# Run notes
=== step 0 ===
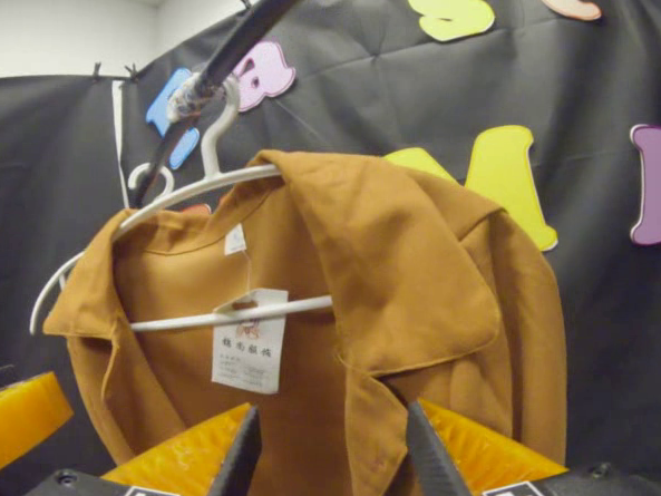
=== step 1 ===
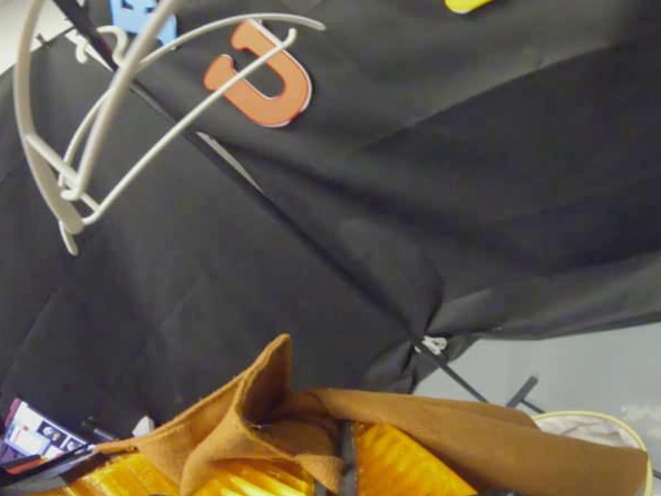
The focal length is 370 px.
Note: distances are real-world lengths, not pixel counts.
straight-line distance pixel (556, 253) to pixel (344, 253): 0.569 m
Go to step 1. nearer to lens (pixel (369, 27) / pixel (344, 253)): pixel (369, 27)
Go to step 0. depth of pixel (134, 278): 0.252 m
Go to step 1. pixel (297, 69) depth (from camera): 0.702 m
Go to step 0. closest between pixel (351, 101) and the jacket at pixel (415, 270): the jacket at pixel (415, 270)
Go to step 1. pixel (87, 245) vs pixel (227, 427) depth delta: 0.808 m
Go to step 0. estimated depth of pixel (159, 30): 1.675 m
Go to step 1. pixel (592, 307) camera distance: 0.801 m
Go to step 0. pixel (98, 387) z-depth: 0.231 m
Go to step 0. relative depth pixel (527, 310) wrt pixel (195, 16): -1.364 m
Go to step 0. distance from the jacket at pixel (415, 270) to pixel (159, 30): 2.447 m
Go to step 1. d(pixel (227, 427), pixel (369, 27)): 0.714 m
